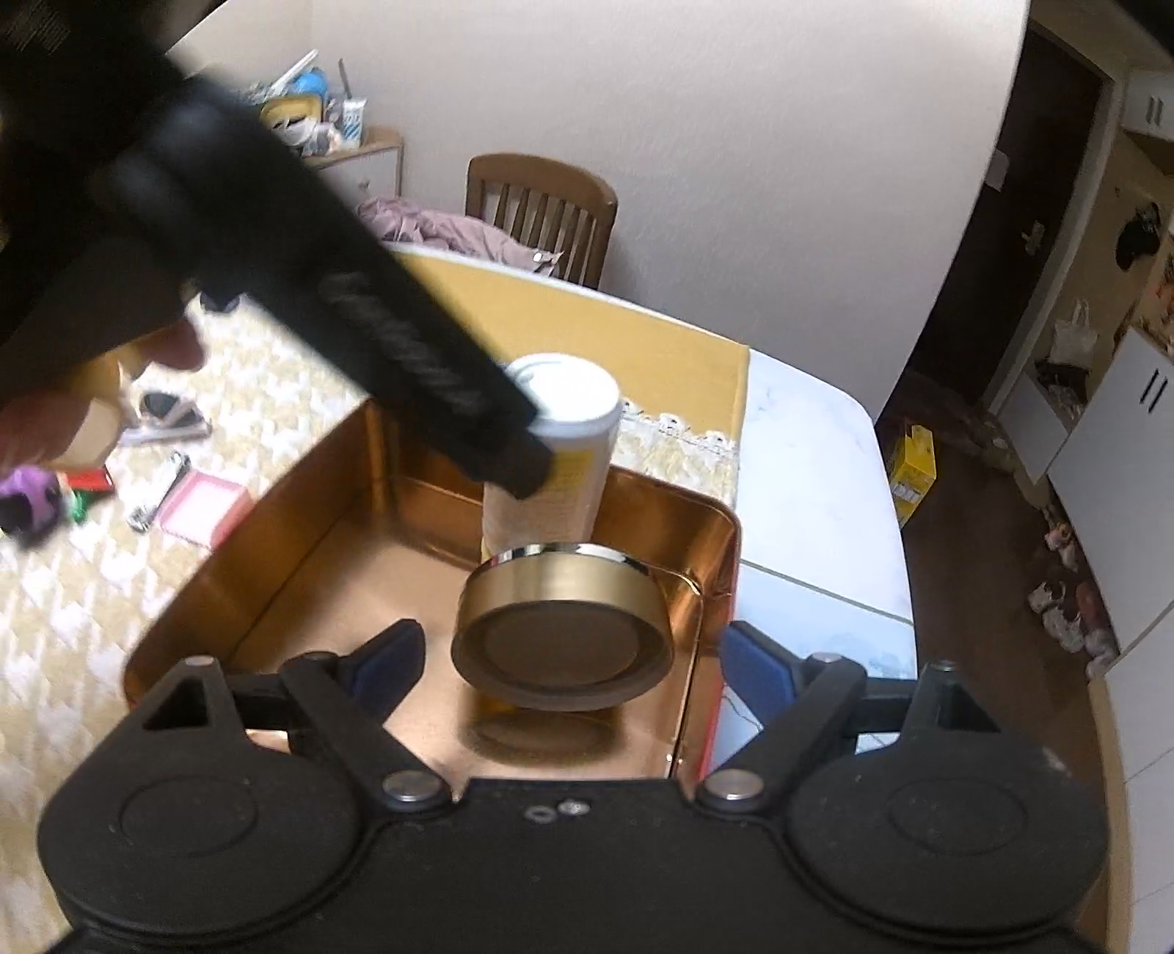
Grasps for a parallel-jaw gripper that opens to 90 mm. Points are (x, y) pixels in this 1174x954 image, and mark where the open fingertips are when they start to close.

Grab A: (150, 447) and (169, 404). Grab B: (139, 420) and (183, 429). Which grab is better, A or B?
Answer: A

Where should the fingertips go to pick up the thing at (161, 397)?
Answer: [[129, 432], [216, 420]]

